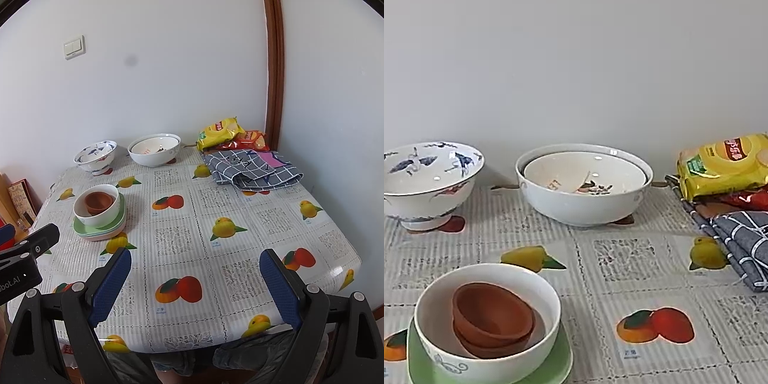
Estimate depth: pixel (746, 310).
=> Around 47.3 centimeters
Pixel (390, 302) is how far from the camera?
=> Around 44.7 centimeters
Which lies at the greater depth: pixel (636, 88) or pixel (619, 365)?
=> Pixel (636, 88)
